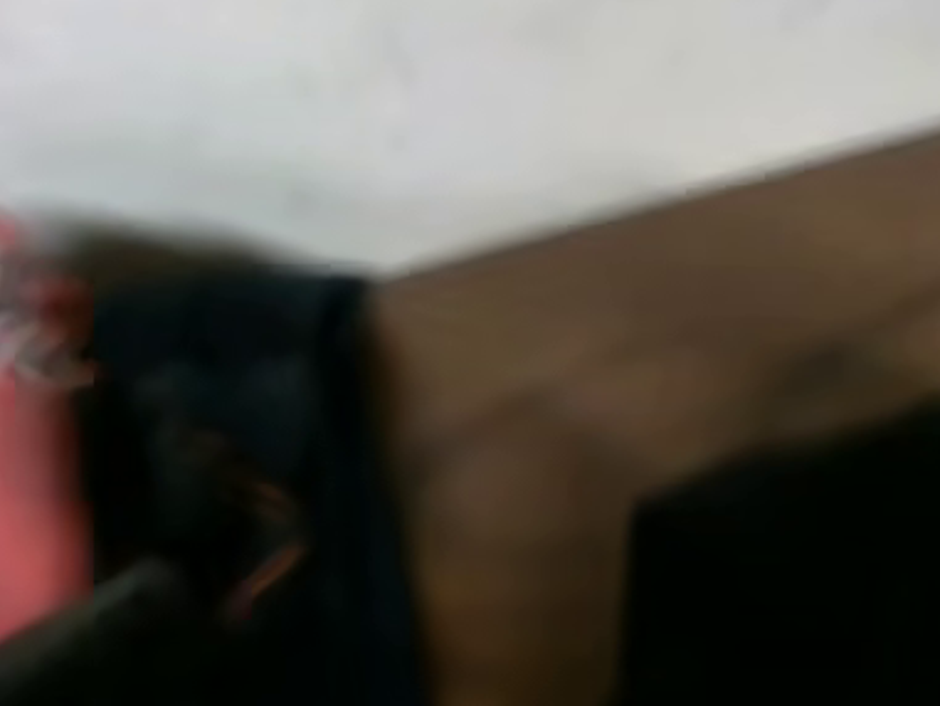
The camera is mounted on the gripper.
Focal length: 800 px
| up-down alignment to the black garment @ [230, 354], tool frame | 4.5 cm down |
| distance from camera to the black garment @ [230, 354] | 24.1 cm |
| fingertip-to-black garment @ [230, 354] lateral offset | 10.3 cm to the left |
